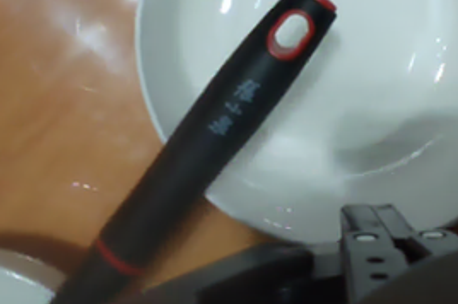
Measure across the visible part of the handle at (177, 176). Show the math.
Actual size: about 2.2 cm
Edge pixels: (156, 160), (200, 195)
Apparent size = sqrt((200 - 156)^2 + (195 - 160)^2) = 56 px
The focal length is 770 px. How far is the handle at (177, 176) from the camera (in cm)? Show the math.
Distance = focal length * actual size / apparent size = 770 * 2.2 / 56 = 30.3 cm
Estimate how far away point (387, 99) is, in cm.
39.5
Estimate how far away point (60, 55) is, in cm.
40.4
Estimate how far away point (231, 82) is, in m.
0.285
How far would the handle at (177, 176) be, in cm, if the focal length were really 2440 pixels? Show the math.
Distance = focal length * actual size / apparent size = 2440 * 2.2 / 56 = 95.9 cm
